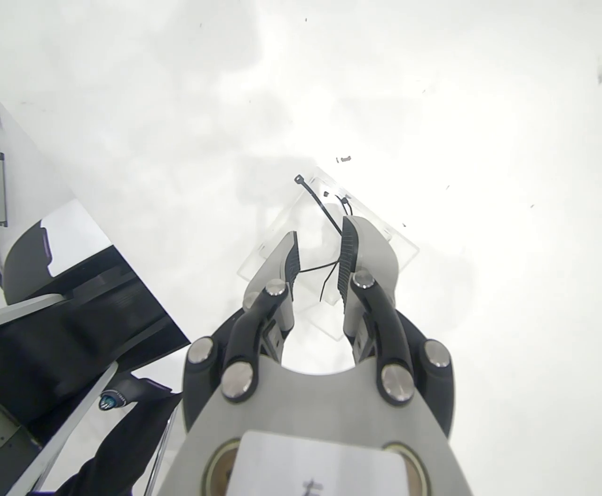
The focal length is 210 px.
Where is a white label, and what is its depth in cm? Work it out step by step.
Location: (273, 464)
Endpoints: (235, 463), (404, 463)
Apparent size = 404 - 235 = 169 px
True size ≈ 3.5 cm
Distance from the camera = focal length · true size / apparent size = 210 · 3.5 / 169 = 4.3 cm
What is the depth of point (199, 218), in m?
0.180
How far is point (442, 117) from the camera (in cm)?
16.6
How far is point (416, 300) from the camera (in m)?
0.199
